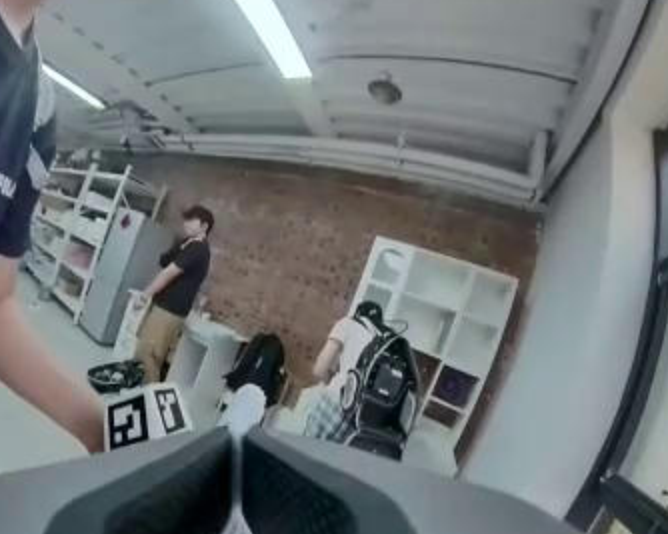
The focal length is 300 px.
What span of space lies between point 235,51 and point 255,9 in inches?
41.97

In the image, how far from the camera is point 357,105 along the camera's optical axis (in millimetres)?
2413

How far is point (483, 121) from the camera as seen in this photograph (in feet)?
7.052

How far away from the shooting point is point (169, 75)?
8.023 ft

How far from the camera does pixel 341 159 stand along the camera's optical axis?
2.658 meters

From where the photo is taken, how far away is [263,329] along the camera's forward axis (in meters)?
2.731

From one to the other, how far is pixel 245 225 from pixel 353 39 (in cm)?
197.2

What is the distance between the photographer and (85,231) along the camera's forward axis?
3008 mm

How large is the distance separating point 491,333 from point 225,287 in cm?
236.8

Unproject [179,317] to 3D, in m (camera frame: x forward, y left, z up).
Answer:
(2.123, 1.191, -0.391)

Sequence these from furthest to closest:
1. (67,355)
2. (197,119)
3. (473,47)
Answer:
(197,119) > (67,355) > (473,47)

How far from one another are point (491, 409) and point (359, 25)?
2580 mm

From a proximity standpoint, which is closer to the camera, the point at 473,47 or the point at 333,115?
the point at 473,47

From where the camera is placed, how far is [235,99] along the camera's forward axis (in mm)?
2749

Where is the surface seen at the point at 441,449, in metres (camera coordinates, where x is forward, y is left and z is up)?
(1.765, -0.722, -1.106)

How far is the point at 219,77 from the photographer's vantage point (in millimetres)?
2413

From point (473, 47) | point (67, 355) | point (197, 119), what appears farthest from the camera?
point (197, 119)

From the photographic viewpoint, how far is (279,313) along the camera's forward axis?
272.9 centimetres

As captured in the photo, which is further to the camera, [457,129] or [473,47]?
[457,129]

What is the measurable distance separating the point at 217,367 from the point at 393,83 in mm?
2405

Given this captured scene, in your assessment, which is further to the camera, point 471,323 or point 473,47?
point 471,323

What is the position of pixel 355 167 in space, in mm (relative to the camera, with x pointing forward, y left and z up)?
(2734, -209, 891)

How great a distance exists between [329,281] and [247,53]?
2000mm
